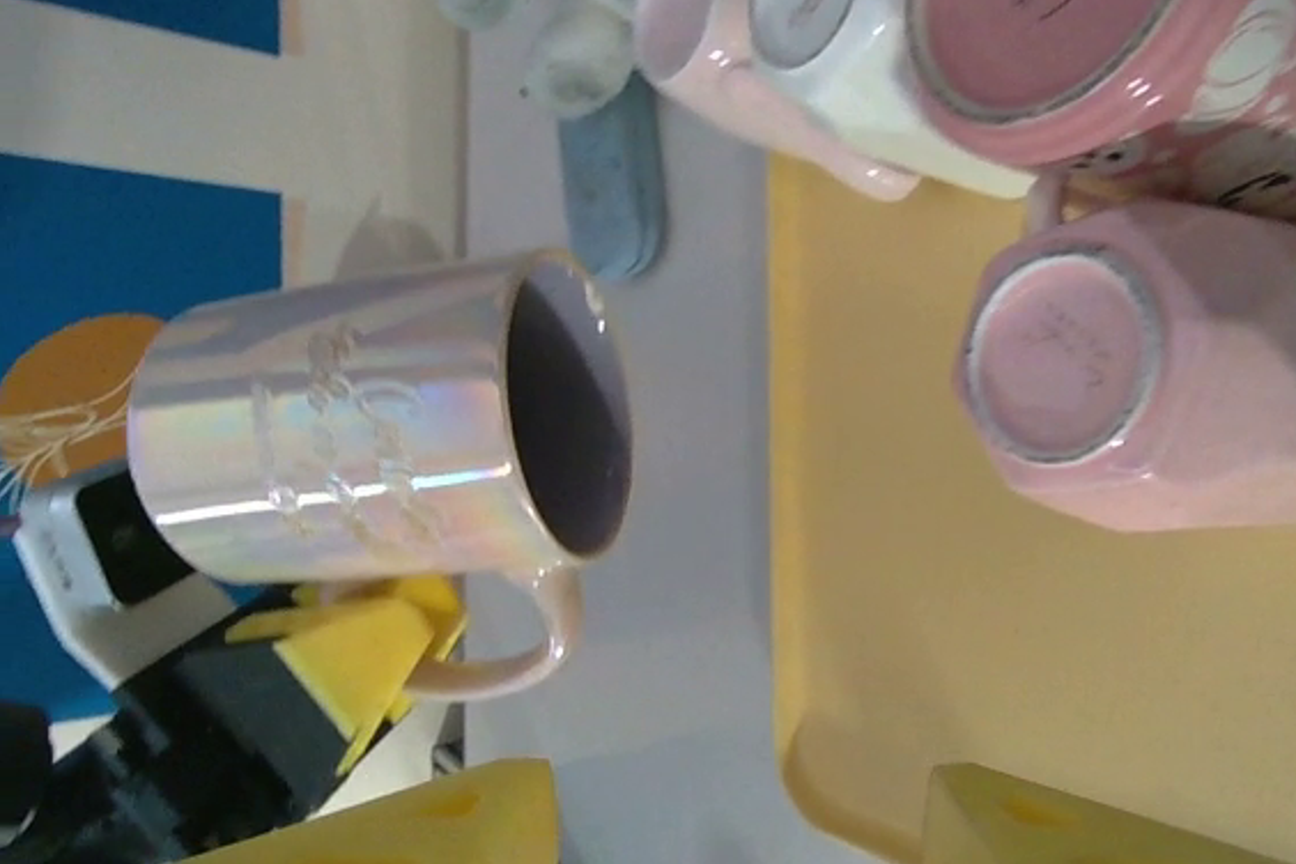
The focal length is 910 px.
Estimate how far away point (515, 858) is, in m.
0.078
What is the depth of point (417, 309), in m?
0.224
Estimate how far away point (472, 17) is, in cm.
43.1
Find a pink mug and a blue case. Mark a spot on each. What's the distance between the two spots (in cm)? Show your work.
Pink mug: pixel (1175, 364), depth: about 17.3 cm
Blue case: pixel (607, 145), depth: about 50.3 cm
Difference across the image: about 22.4 cm
Depth difference = 50.3 - 17.3 = 33.0 cm
Distance = sqrt(difference across the image^2 + depth difference^2) = sqrt(22.4^2 + 33.0^2) = 39.9 cm
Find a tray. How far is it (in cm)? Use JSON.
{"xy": [1255, 690], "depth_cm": 26.5}
